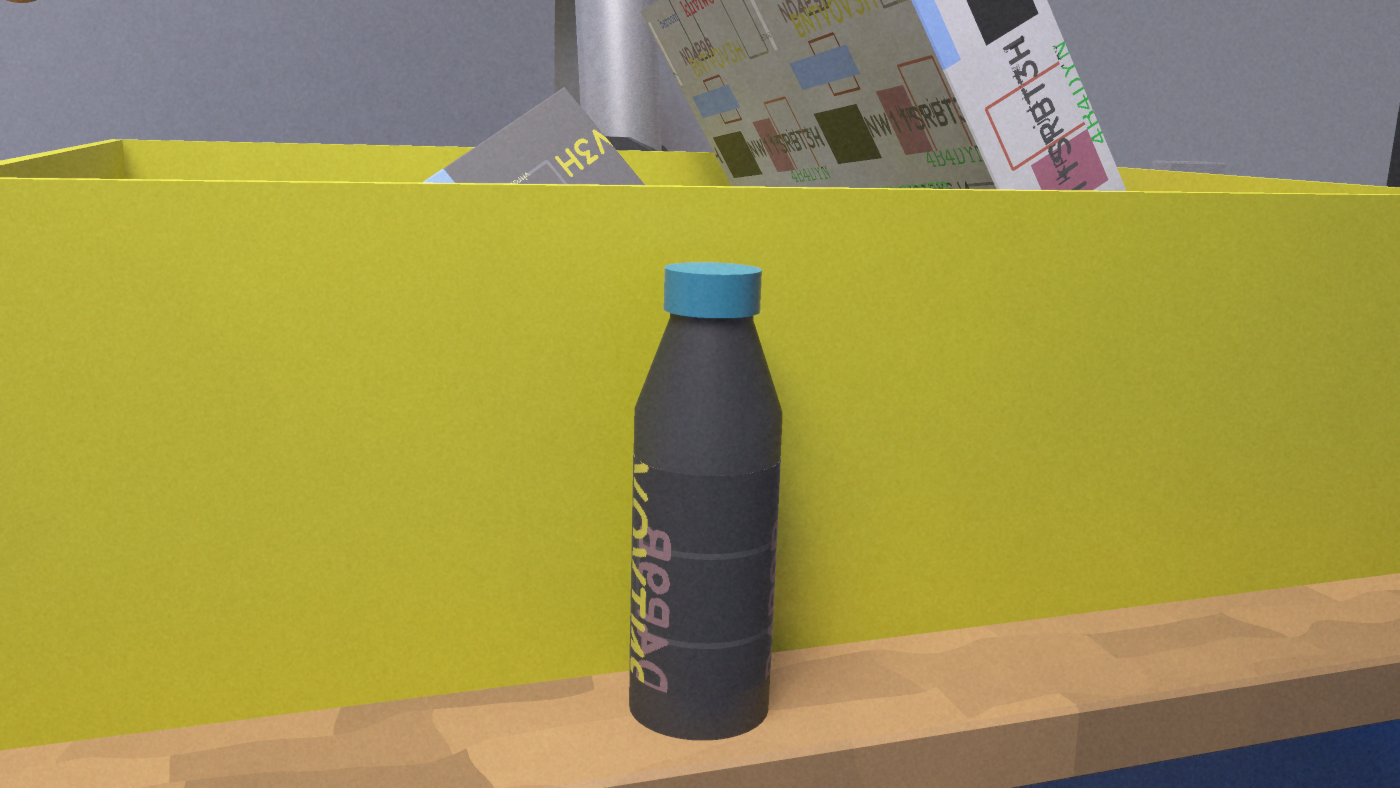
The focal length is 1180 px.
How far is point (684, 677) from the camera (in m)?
0.368
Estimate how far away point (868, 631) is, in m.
0.448
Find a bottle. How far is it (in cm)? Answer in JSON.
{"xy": [705, 512], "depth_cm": 35.5}
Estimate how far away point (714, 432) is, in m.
0.349
